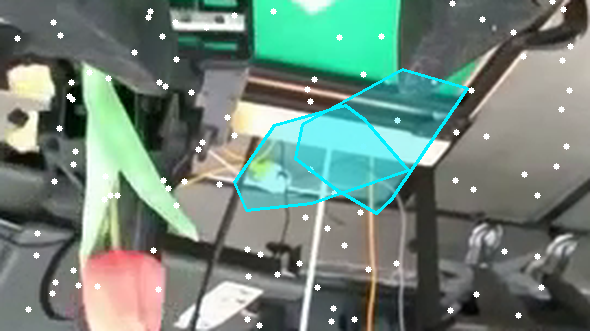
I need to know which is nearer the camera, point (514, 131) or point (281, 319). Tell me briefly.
Point (281, 319) is the nearer one.

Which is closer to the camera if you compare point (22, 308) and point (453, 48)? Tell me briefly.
Point (453, 48) is the nearer one.

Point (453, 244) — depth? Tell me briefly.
About 10.5 ft from the camera.

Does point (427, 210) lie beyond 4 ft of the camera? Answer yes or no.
yes

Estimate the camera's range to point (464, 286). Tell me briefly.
Approximately 10.5 ft.

